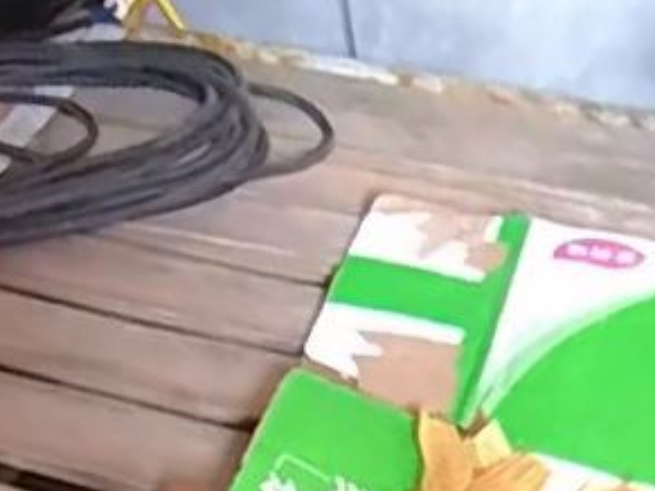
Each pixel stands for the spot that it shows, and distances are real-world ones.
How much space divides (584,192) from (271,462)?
0.38m

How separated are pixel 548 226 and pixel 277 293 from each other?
7.08 inches

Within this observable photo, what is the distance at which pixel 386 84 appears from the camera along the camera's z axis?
1034 mm

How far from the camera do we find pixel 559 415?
706mm

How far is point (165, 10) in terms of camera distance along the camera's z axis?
1.17 metres

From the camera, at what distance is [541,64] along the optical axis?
3.660ft

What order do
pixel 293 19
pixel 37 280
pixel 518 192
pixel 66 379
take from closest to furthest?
pixel 66 379 → pixel 37 280 → pixel 518 192 → pixel 293 19

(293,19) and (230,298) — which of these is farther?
(293,19)

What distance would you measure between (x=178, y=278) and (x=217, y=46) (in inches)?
12.62

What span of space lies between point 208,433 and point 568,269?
0.827ft

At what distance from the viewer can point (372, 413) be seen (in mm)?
670

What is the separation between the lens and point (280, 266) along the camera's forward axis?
80.6 centimetres

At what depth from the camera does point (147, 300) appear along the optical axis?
30.67 inches

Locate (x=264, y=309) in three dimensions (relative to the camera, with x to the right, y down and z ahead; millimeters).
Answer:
(-38, 38, 777)

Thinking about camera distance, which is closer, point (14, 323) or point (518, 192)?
point (14, 323)

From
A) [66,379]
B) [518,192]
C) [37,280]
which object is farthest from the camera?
[518,192]

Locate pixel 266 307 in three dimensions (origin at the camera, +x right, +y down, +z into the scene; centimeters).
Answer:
(-3.7, 3.7, 77.9)

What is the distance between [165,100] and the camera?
3.175 feet

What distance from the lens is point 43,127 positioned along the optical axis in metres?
0.93

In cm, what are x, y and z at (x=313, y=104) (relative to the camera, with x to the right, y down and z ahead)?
(-1.2, -10.4, 98.3)

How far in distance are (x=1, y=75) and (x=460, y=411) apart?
470mm

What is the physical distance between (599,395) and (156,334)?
0.806ft
